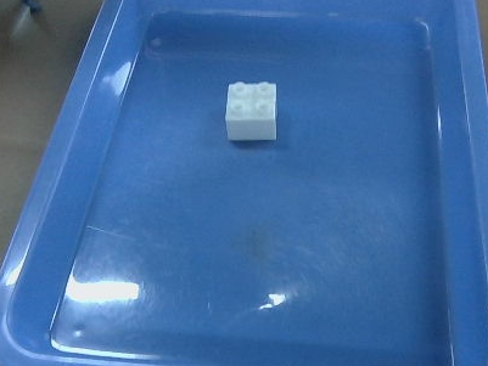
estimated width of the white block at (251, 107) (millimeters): 31
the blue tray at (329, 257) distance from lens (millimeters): 327
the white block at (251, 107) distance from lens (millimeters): 366
